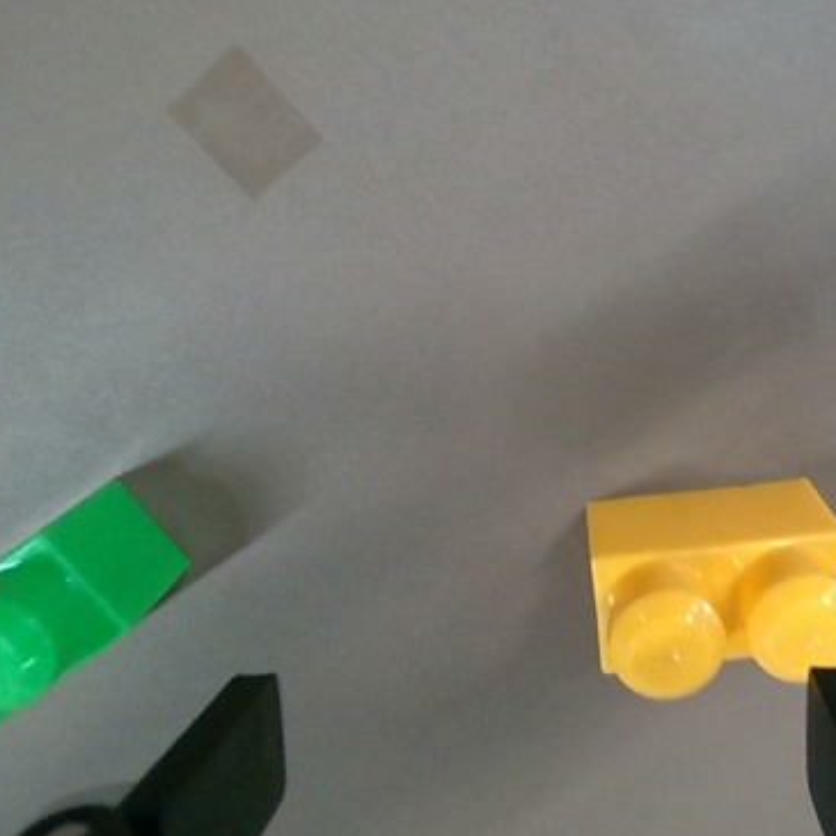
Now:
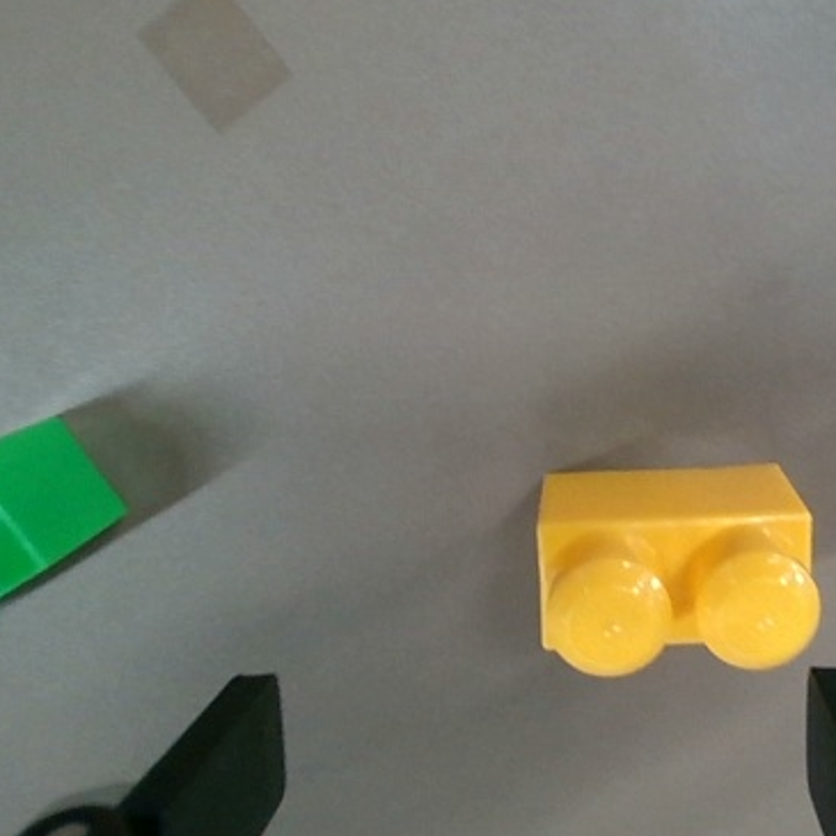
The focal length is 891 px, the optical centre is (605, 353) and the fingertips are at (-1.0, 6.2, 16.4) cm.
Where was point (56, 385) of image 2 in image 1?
[112, 450]
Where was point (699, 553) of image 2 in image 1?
[745, 577]
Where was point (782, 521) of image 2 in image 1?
[819, 540]
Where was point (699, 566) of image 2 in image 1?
[746, 590]
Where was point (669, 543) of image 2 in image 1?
[716, 568]
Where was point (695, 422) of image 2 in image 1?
[725, 441]
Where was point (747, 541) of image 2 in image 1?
[789, 563]
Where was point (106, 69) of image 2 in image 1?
[140, 146]
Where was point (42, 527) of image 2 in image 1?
[119, 591]
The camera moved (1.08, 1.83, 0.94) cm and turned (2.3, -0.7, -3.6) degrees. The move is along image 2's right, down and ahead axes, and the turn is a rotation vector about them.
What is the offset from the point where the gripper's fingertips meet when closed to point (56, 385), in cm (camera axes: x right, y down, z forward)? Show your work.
In image 1: (112, 450)
Lens distortion: small
Corrected for the turn = (112, 450) rotated by (-2.3, 0.7, 3.6) degrees = (118, 455)
Disparity in y = 455 - 385 = 70 px
Pixels from centre = 455 - 353 = 102 px
Depth = (focal length * move down - pixels from centre * move ahead) / disparity = (891 * 1.83 - 102 * 0.94) / 70 = (1630.53 - 95.88) / 70 = 1534.65 / 70 = 21.9 cm
Right of the camera = (x - centre x) * depth / focal length = (56 - 605) * 21.9 / 891 = -13.5 cm
Down from the camera = (y - centre y) * depth / focal length = (385 - 353) * 21.9 / 891 = 0.8 cm
Offset = (right, down, depth) - fingertips = (-13.5, 0.8, 21.9) - (-1.0, 6.2, 16.4) = (-12.5, -5.4, 5.5) cm
Is that point where the fingertips would close? no
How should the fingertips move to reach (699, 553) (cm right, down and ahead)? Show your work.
In image 1: (745, 577)
Lens distortion: small
Corrected for the turn = (745, 577) rotated by (-2.3, 0.7, 3.6) degrees = (742, 625)
Disparity in y = 625 - 553 = 72 px
Pixels from centre = 625 - 353 = 272 px
Depth = (focal length * move down - pixels from centre * move ahead) / disparity = (891 * 1.83 - 272 * 0.94) / 72 = (1630.53 - 255.68) / 72 = 1374.85 / 72 = 19.1 cm
Right of the camera = (x - centre x) * depth / focal length = (699 - 605) * 19.1 / 891 = 2.0 cm
Down from the camera = (y - centre y) * depth / focal length = (553 - 353) * 19.1 / 891 = 4.3 cm
Offset = (right, down, depth) - fingertips = (2.0, 4.3, 19.1) - (-1.0, 6.2, 16.4) = (3.0, -1.9, 2.7) cm
Is that point where the fingertips would close? no
